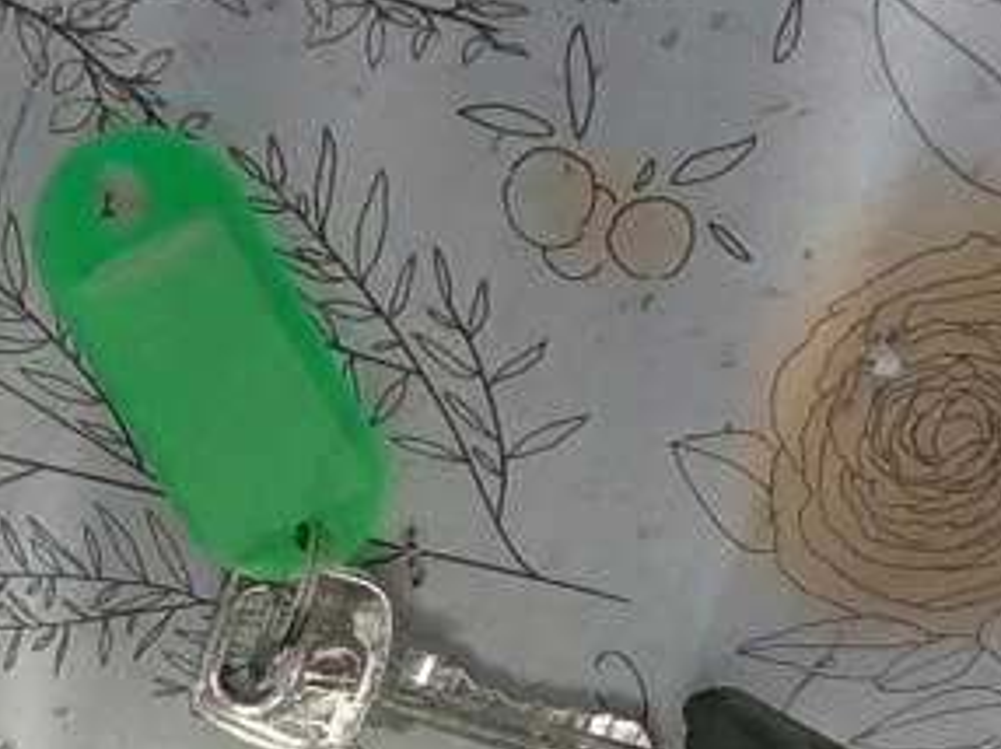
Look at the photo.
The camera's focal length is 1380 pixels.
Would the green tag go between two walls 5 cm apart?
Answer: yes
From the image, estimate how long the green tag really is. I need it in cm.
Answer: Somewhere around 4.5 cm.
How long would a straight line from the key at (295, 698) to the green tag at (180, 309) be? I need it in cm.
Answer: approx 4.6 cm
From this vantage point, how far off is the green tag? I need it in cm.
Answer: About 13.3 cm from the camera.
